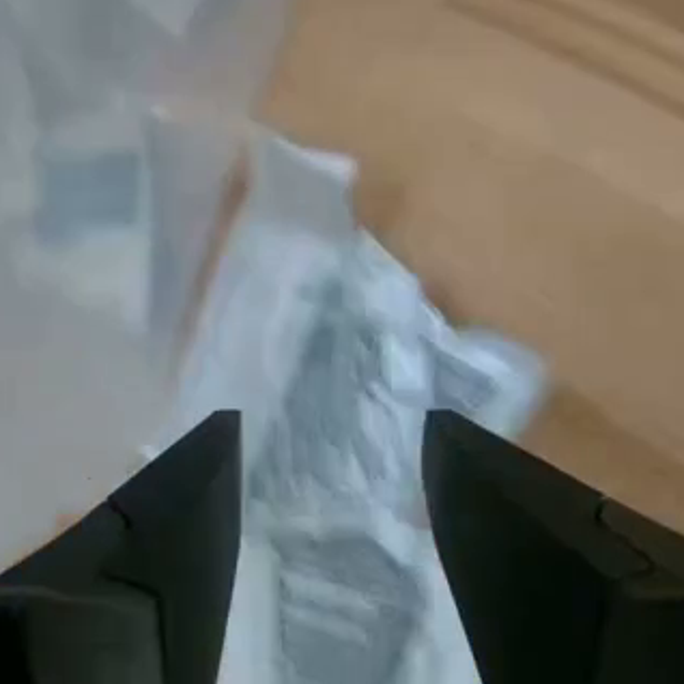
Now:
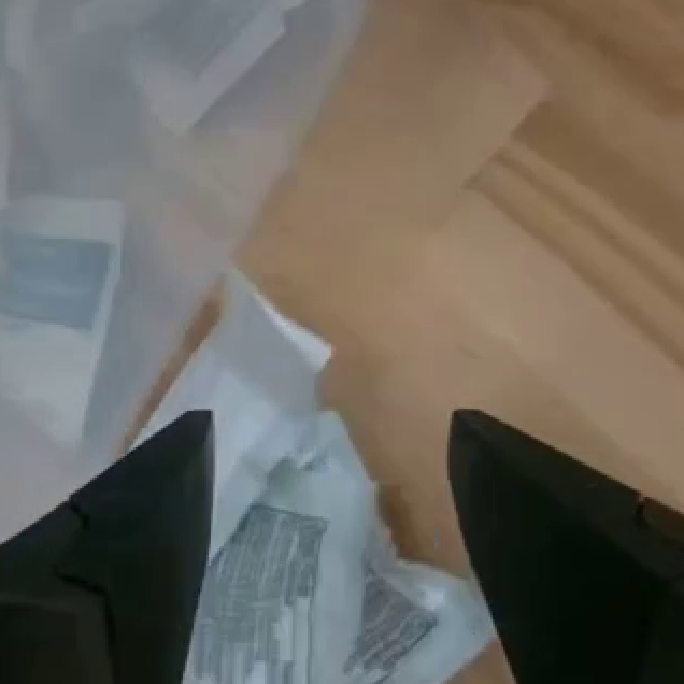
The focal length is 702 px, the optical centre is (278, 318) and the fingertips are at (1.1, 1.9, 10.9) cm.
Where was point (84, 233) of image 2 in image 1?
[112, 145]
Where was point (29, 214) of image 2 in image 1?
[61, 140]
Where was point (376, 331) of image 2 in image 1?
[394, 144]
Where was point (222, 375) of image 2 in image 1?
[261, 235]
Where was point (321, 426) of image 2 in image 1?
[358, 242]
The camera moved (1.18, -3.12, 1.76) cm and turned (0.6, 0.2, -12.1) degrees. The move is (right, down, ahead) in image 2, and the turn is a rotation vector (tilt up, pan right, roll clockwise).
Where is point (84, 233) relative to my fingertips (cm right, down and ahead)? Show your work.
Same point in image 1: (112, 145)
Lens distortion: small
Corrected for the turn = (112, 145) rotated by (-0.6, -0.2, 12.1) degrees = (149, 121)
Shift in y = 121 - 233 = -112 px
Pixels from centre = 121 - 318 = -197 px
Depth = (focal length · move down - pixels from centre · move ahead) / shift = (702 · (-3.12) - (-197) · 1.76) / (-112) = (-2190.24 - (-346.72)) / (-112) = -1843.52 / (-112) = 16.5 cm
Right of the camera = (x - centre x) · depth / focal length = (84 - 278) · 16.5 / 702 = -4.6 cm
Down from the camera = (y - centre y) · depth / focal length = (233 - 318) · 16.5 / 702 = -2.0 cm
From the fingertips = (right, down, depth) - fingertips = (-4.6, -2.0, 16.5) - (1.1, 1.9, 10.9) = (-5.7, -3.9, 5.6) cm
Between the fingers? no
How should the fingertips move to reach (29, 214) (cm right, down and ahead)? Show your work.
Same point in image 1: (61, 140)
Lens distortion: small
Corrected for the turn = (61, 140) rotated by (-0.6, -0.2, 12.1) degrees = (100, 106)
Shift in y = 106 - 214 = -108 px
Pixels from centre = 106 - 318 = -212 px
Depth = (focal length · move down - pixels from centre · move ahead) / shift = (702 · (-3.12) - (-212) · 1.76) / (-108) = (-2190.24 - (-373.12)) / (-108) = -1817.12 / (-108) = 16.8 cm
Right of the camera = (x - centre x) · depth / focal length = (29 - 278) · 16.8 / 702 = -6.0 cm
Down from the camera = (y - centre y) · depth / focal length = (214 - 318) · 16.8 / 702 = -2.5 cm
From the fingertips = (right, down, depth) - fingertips = (-6.0, -2.5, 16.8) - (1.1, 1.9, 10.9) = (-7.1, -4.4, 5.9) cm
Between the fingers? no
